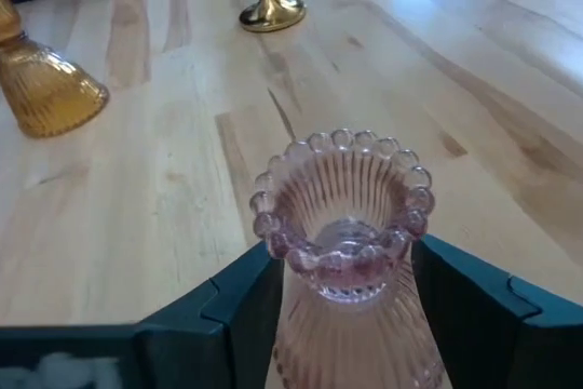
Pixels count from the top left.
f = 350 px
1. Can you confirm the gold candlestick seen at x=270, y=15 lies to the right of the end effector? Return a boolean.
false
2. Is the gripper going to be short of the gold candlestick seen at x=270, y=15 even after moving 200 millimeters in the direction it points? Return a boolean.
true
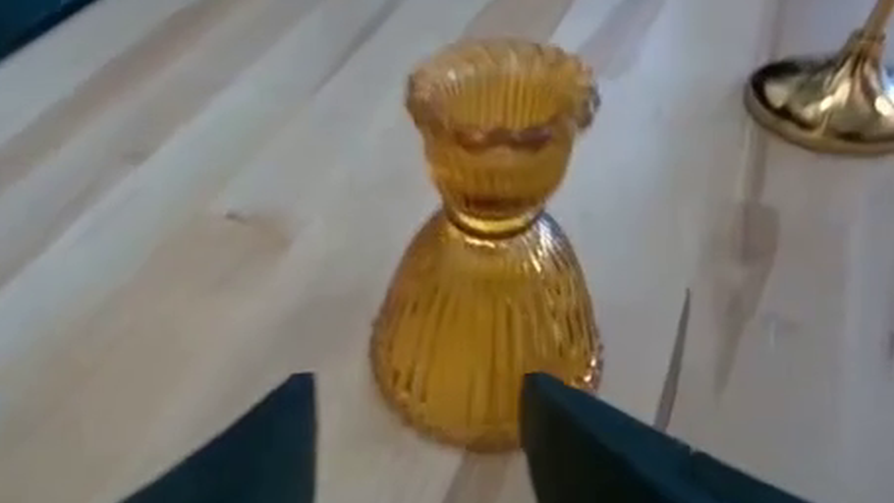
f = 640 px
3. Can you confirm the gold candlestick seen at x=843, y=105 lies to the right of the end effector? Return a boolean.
true
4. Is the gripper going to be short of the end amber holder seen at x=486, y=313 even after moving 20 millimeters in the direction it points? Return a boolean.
true
